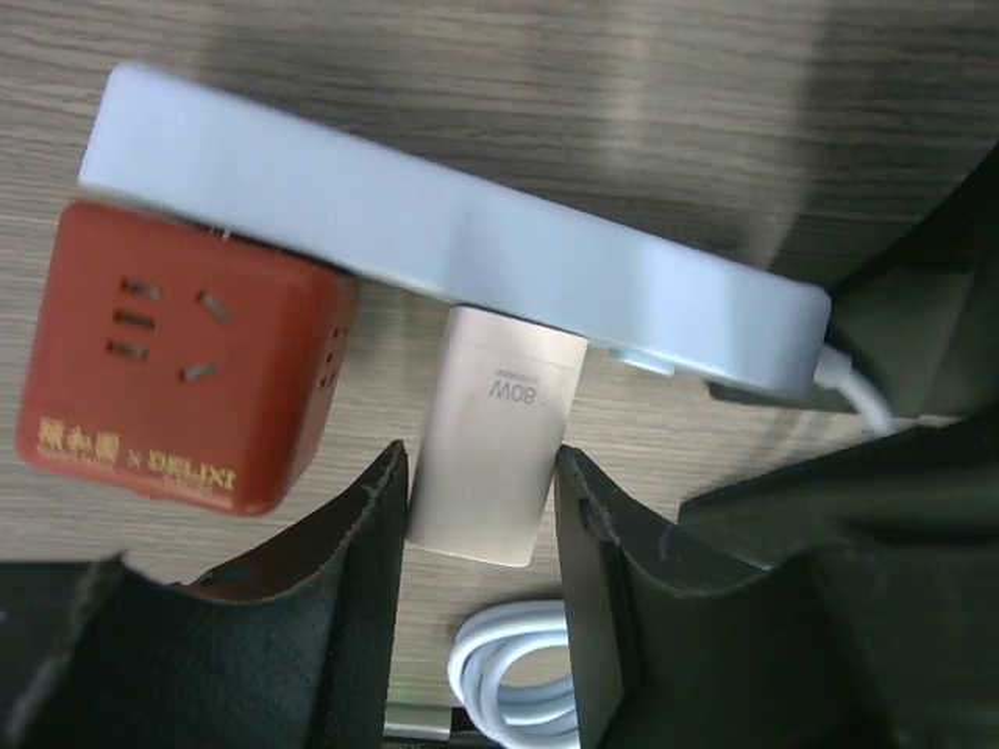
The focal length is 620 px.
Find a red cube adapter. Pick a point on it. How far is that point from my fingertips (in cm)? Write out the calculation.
Where the fingertips would meet: pixel (487, 453), depth ≈ 14.9 cm
Red cube adapter: pixel (167, 397), depth ≈ 12.2 cm
Ahead = object depth − fingertip depth = 12.2 − 14.9 = -2.7 cm
Right of the fingertips ≈ -6.3 cm
Down from the fingertips ≈ -1.4 cm
Distance = √(ahead² + right² + down²) = √((-2.7)² + (-6.3)² + (-1.4)²) = 7.0 cm
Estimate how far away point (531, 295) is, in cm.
13.7
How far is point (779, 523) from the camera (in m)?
0.145
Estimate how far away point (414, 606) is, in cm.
26.3
